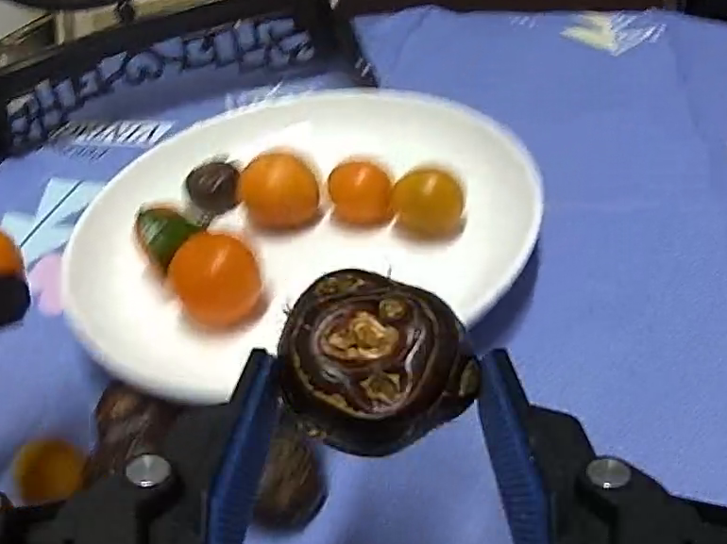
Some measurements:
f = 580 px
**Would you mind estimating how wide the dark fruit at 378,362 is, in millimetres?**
42 millimetres.

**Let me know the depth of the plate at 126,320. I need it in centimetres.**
27.0 centimetres.

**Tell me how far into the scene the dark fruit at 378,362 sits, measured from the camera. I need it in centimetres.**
11.2 centimetres.

